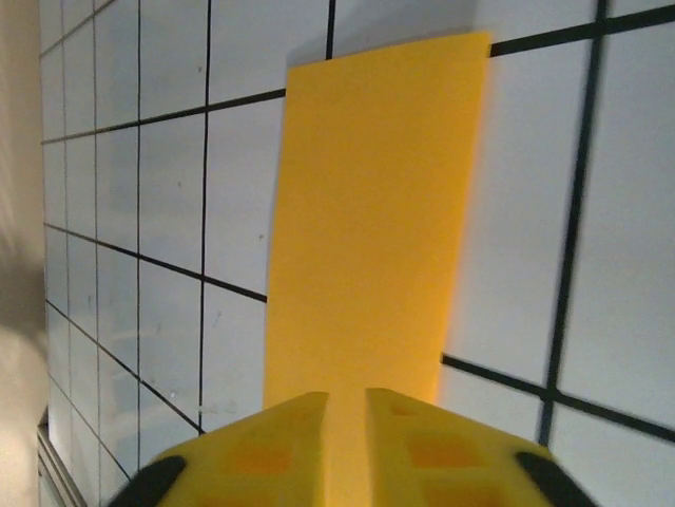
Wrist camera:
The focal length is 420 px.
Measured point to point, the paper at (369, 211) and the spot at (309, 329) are 63 millimeters apart.
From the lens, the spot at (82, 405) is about 454 millimeters away.
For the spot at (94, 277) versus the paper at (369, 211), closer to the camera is the paper at (369, 211).
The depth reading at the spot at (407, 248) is 151 millimeters.
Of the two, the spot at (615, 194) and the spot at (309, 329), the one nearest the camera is the spot at (615, 194).
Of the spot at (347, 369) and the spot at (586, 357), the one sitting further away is the spot at (347, 369).
